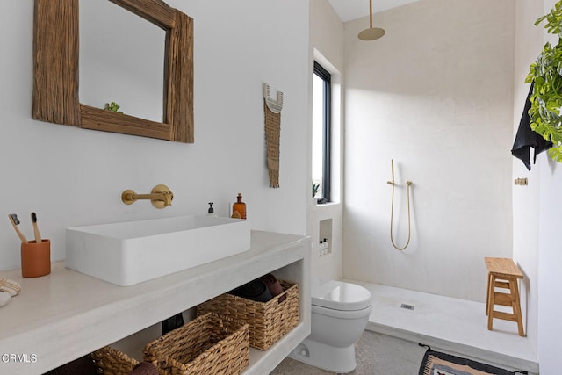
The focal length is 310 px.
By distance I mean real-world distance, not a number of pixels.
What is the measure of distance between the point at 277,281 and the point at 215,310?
26 centimetres

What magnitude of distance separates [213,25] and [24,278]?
1.19 m

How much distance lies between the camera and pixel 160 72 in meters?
1.15

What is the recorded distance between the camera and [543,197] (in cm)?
167

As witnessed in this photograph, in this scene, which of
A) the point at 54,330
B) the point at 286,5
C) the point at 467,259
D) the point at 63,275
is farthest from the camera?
the point at 467,259

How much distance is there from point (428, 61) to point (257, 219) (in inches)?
94.9

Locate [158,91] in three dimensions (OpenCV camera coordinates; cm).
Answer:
(-46, -36, 114)

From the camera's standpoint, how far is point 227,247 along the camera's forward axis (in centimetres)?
93

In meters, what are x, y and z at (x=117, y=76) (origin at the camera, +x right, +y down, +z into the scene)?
(-0.55, -0.37, 1.02)

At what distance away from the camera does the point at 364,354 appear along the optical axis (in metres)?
2.04

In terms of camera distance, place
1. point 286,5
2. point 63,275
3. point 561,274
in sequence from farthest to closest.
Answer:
point 286,5 > point 561,274 > point 63,275

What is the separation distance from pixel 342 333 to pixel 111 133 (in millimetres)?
1535

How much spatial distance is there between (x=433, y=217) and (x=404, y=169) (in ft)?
1.75

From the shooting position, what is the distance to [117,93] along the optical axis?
102cm

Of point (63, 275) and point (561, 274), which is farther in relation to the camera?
point (561, 274)

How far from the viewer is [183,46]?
120 cm

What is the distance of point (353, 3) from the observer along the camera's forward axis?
2.98 metres

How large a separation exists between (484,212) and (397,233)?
769 mm

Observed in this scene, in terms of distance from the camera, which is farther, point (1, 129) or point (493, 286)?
point (493, 286)

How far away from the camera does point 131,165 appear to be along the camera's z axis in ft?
3.45

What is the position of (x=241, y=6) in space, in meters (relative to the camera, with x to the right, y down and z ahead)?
(-0.20, -0.91, 1.54)

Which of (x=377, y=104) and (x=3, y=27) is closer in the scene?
(x=3, y=27)

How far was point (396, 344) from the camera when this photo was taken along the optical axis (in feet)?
7.07
